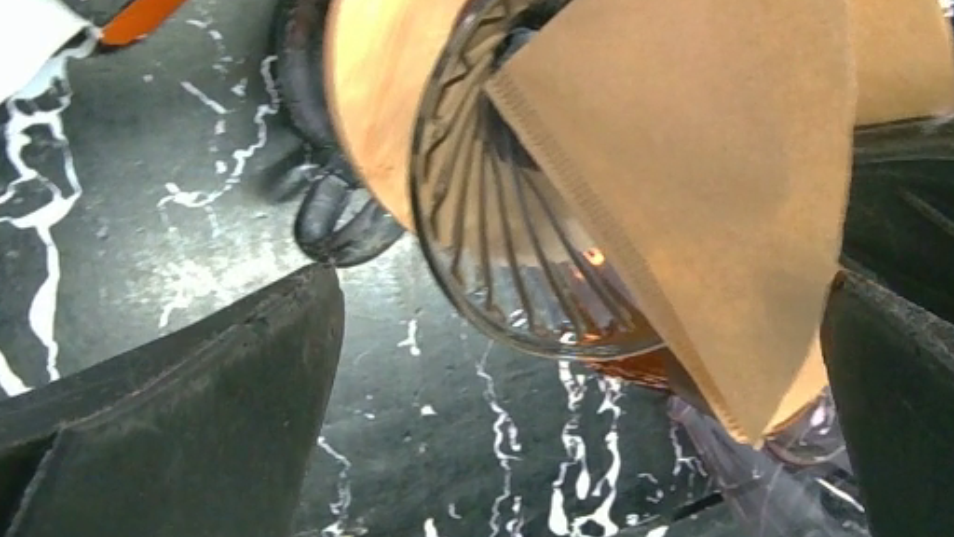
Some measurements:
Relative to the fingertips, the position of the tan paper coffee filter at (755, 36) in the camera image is higher.
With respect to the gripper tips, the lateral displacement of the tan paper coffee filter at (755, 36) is 3 cm to the right.
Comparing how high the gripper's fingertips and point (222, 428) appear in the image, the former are higher.
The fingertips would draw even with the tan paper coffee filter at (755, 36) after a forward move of 3 cm.
